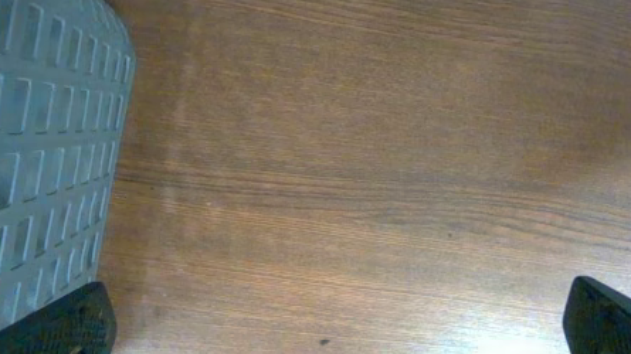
> Looking through the wrist camera, do I go up or down to face the grey perforated basket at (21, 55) head-on?
Up.
> The gripper must shift which way to line up with the grey perforated basket, left or right?
Left.
> Along the gripper's pointing direction, how far is the fingertip plane from the grey perforated basket?
14.2 cm.
